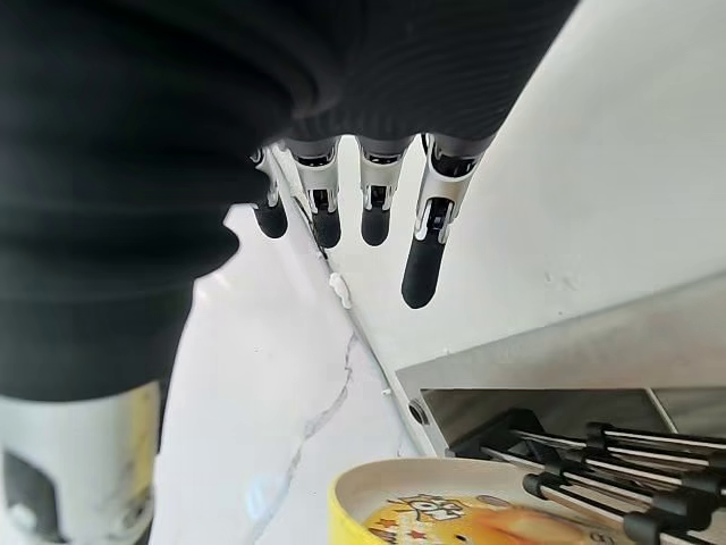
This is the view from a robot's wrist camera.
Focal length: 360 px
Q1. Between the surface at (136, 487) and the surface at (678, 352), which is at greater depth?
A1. surface at (678, 352)

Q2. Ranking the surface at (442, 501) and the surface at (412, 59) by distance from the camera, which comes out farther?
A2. surface at (442, 501)

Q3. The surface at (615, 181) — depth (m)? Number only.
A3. 0.12

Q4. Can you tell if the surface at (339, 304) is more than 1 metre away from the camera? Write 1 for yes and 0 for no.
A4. 0

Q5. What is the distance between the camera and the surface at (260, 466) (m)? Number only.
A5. 0.45

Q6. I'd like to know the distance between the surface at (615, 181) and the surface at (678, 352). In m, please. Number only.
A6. 0.06

